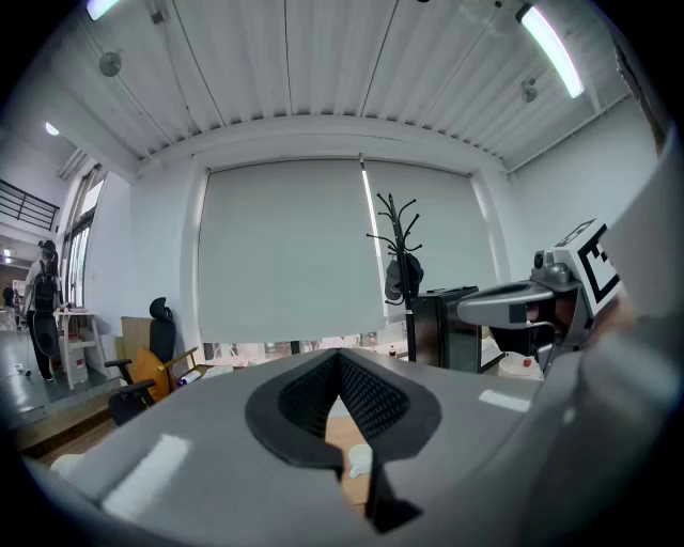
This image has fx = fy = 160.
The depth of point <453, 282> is 1.59 meters.
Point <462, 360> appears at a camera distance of 0.84 meters.
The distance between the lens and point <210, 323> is 1.24 meters.
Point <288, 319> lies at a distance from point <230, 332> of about 0.57 meters.
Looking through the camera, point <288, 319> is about 1.34 meters away.
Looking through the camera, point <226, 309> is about 1.28 meters away.
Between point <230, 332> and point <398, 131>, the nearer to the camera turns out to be point <230, 332>.
